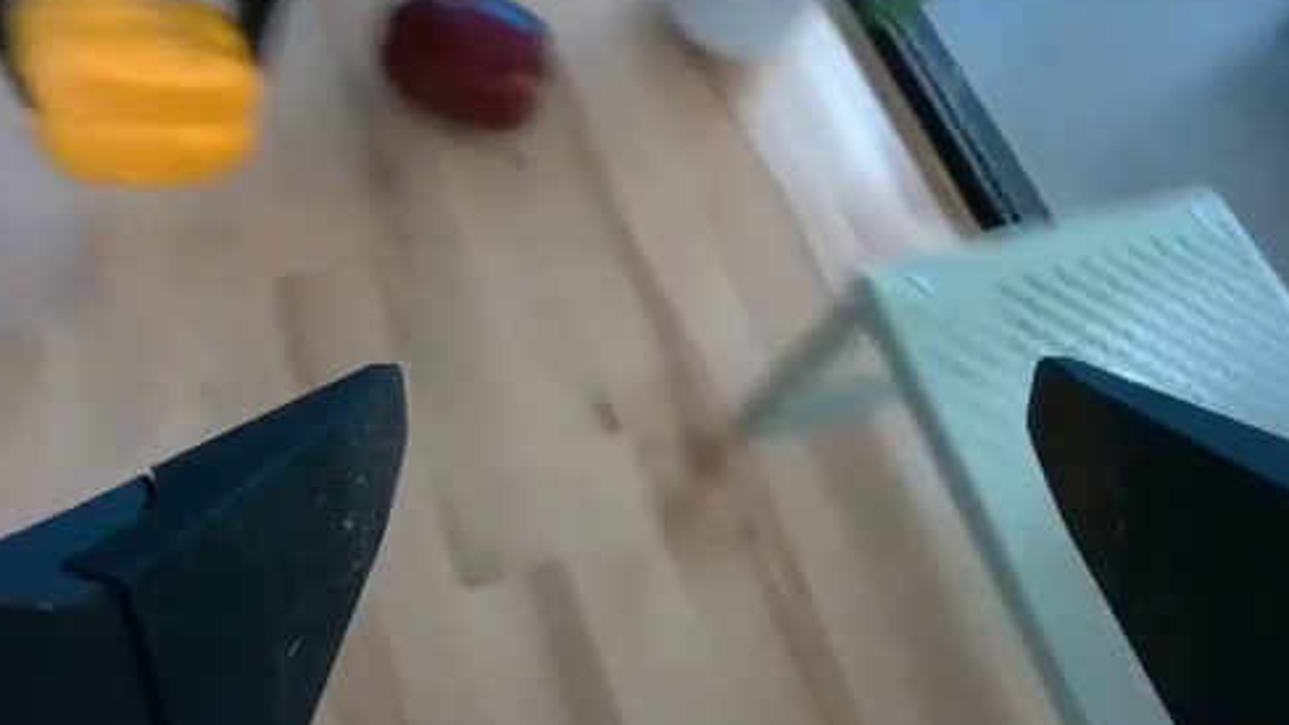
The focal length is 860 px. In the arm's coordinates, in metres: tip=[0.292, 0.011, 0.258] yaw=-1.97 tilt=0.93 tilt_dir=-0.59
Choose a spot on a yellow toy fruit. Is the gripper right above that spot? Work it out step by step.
Yellow toy fruit: pixel (133, 59)
Going straight down, the gripper lands at: (508, 658)
Gap right in the image ≈ -0.161 m
Gap up in the image ≈ 0.174 m
Image right, in the arm's axes = (cos(yaw), sin(yaw)) = (cos(-1.97), sin(-1.97)) = (-0.389, -0.921)
Image up, in the arm's axes = (-sin(yaw), cos(yaw)) = (0.921, -0.389)
Move = gap right × image right + gap up × image up = -0.161 × (-0.389, -0.921) + 0.174 × (0.921, -0.389) = (0.223, 0.081) m
Target = tip + move = (0.292, 0.011) + (0.223, 0.081) = (0.515, 0.092) m
Length of the move = √(0.223² + 0.081²) = 0.237 m
Lined up (within 0.02 m)? 0.237 ≥ 0.02, so no
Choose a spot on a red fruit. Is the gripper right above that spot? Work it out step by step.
Red fruit: pixel (467, 59)
Going straight down, the gripper lands at: (508, 658)
Gap right in the image ≈ -0.050 m
Gap up in the image ≈ 0.253 m
Image right, in the arm's axes = (cos(yaw), sin(yaw)) = (cos(-1.97), sin(-1.97)) = (-0.389, -0.921)
Image up, in the arm's axes = (-sin(yaw), cos(yaw)) = (0.921, -0.389)
Move = gap right × image right + gap up × image up = -0.050 × (-0.389, -0.921) + 0.253 × (0.921, -0.389) = (0.252, -0.052) m
Target = tip + move = (0.292, 0.011) + (0.252, -0.052) = (0.544, -0.041) m
Length of the move = √(0.252² + (-0.052)²) = 0.257 m
Lined up (within 0.02 m)? 0.257 ≥ 0.02, so no
